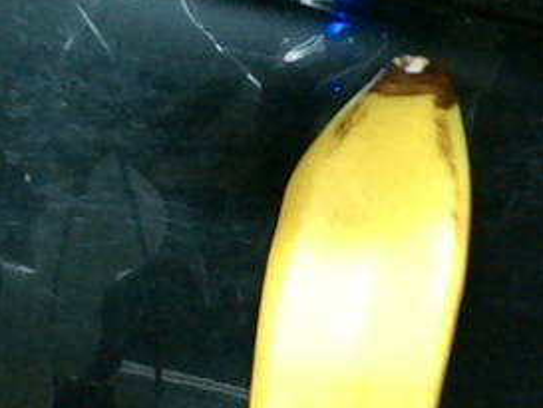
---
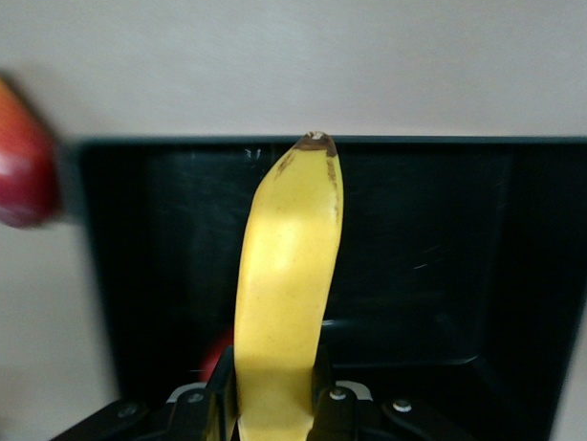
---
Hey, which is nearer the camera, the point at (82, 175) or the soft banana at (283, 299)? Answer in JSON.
{"value": "soft banana at (283, 299)"}

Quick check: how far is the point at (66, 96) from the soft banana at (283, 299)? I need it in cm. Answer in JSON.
{"value_cm": 26.0}

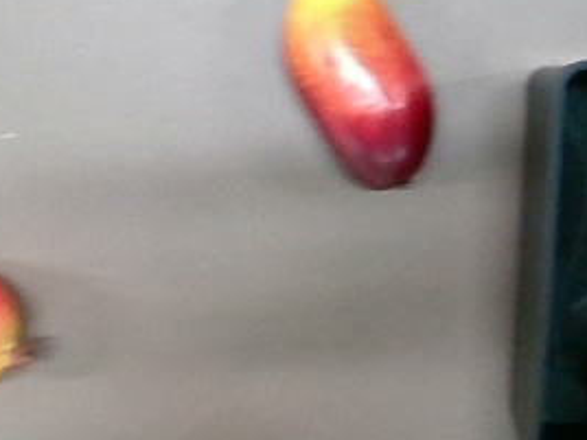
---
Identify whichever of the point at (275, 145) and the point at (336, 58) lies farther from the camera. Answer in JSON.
{"value": "point at (275, 145)"}

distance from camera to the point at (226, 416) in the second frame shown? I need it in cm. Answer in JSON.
{"value_cm": 12.7}

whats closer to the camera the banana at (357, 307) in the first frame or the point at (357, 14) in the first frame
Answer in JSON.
{"value": "banana at (357, 307) in the first frame"}

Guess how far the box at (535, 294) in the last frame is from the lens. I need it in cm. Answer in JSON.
{"value_cm": 45.3}

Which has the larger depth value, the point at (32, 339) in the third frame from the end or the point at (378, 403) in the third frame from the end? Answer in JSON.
{"value": "point at (32, 339) in the third frame from the end"}

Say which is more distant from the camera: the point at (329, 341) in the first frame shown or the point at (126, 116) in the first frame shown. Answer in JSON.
{"value": "point at (126, 116) in the first frame shown"}

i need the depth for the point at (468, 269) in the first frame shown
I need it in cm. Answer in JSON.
{"value_cm": 17.6}

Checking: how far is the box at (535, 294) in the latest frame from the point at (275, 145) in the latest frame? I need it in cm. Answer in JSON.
{"value_cm": 16.9}

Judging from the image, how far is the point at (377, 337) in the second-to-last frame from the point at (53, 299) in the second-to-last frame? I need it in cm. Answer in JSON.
{"value_cm": 30.4}

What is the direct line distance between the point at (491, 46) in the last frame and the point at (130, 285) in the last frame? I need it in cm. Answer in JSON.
{"value_cm": 25.6}

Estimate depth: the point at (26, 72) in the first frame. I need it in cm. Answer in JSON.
{"value_cm": 17.5}

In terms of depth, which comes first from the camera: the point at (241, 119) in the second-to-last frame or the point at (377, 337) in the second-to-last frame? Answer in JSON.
{"value": "point at (241, 119) in the second-to-last frame"}

